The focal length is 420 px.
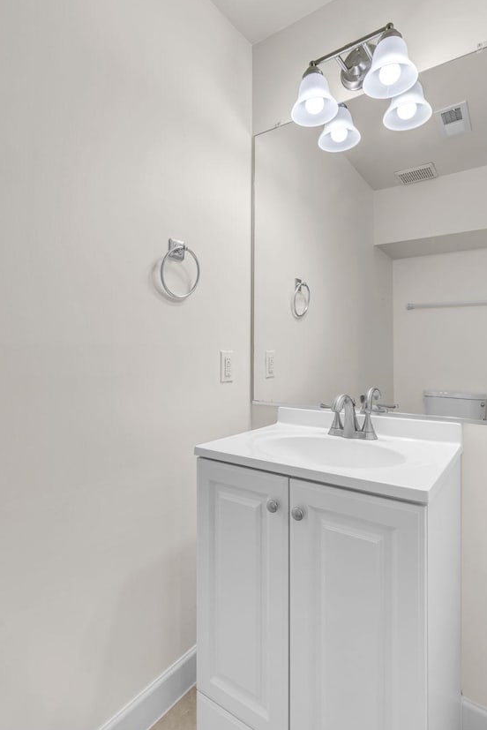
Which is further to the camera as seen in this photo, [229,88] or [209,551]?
[229,88]

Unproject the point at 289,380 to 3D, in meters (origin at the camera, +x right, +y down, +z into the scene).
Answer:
(0.18, 0.06, 1.65)

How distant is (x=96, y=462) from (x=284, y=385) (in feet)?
2.58

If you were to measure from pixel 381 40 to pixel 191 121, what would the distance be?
25.5 inches

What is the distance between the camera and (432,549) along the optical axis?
2.90 ft

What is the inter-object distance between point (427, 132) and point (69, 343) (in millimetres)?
1247

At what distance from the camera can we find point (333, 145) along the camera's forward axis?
150 cm

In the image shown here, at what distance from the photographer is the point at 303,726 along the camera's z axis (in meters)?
0.99

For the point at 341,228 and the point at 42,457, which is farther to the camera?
the point at 341,228

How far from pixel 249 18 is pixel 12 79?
1082 mm

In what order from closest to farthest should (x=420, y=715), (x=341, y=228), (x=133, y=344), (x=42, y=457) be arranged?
1. (x=420, y=715)
2. (x=42, y=457)
3. (x=133, y=344)
4. (x=341, y=228)

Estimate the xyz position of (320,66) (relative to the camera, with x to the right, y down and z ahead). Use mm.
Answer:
(282, -1089, 1489)

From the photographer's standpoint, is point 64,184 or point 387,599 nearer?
point 387,599

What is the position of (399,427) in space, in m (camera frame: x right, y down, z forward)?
(0.50, 0.20, 1.33)

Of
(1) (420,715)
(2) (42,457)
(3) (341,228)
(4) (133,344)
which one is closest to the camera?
(1) (420,715)

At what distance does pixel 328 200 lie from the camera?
1534mm

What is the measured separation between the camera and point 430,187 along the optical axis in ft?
4.24

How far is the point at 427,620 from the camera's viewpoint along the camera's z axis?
2.77 feet

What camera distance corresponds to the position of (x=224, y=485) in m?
1.12

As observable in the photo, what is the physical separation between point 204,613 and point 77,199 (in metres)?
1.17

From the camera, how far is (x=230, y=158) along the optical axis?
5.27ft

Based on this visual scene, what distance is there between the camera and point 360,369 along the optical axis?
144 cm

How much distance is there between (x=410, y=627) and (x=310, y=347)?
0.96 meters
